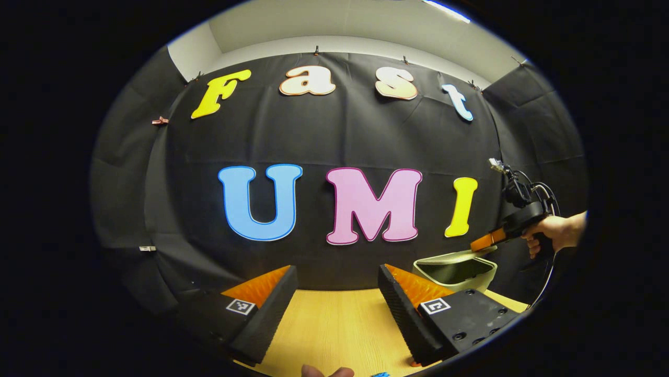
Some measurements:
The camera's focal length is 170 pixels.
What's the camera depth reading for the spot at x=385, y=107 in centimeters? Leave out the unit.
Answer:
56.3
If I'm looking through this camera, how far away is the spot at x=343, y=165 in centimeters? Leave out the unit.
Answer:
56.7
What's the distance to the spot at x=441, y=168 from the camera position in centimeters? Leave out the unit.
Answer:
58.2
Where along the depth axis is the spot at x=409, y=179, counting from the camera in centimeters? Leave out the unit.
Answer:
57.8
